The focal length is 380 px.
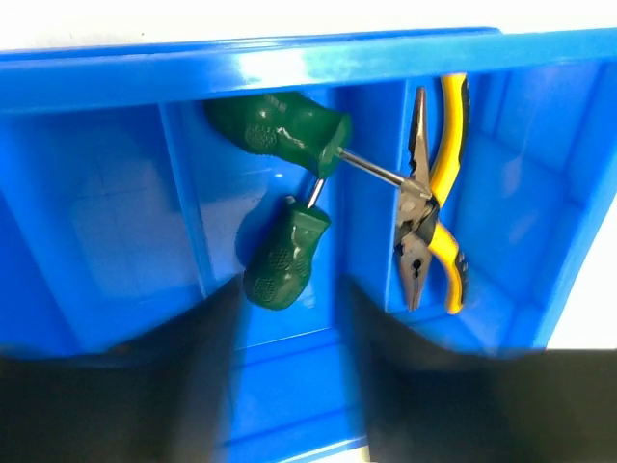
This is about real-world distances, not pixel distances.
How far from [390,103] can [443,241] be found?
10.3cm

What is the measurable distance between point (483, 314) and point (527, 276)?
0.050 metres

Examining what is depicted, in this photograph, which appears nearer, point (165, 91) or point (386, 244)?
point (165, 91)

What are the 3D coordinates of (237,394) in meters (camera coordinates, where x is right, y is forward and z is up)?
(-0.042, 0.222, -0.093)

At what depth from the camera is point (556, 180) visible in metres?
0.169

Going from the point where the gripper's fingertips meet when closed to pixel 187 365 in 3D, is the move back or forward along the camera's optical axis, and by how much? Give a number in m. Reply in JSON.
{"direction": "back", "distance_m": 0.066}

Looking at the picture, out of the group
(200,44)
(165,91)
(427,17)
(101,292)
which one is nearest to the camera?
(165,91)

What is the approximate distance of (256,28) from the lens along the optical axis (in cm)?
16.1

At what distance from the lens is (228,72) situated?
0.092 meters

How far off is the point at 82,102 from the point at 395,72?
0.261 feet

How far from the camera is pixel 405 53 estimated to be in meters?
0.102

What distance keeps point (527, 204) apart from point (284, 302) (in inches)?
5.25

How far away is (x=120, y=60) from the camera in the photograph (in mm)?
85

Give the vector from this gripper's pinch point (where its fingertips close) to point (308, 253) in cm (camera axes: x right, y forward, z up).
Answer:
(0.6, 4.6, 0.8)

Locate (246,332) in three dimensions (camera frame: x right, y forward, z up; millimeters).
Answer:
(-41, 247, -62)

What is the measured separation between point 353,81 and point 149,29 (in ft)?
0.328

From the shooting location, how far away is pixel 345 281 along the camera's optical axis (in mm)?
235

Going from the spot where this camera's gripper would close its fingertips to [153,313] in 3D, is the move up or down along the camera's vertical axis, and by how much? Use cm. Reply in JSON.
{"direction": "down", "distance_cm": 2.8}

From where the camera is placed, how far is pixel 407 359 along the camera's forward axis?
0.223 ft

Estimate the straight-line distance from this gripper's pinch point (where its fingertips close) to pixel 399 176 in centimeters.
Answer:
6.0

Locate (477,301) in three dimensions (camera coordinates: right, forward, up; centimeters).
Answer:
(10.7, 23.8, -4.1)

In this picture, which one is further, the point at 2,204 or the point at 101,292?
the point at 101,292

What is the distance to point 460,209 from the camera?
0.770 ft

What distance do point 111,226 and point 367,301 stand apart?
5.51 inches

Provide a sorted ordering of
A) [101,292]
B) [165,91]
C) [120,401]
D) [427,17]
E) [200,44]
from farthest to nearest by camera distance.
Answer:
[101,292]
[427,17]
[200,44]
[165,91]
[120,401]

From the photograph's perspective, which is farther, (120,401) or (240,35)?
(240,35)

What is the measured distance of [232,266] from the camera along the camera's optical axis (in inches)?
8.58
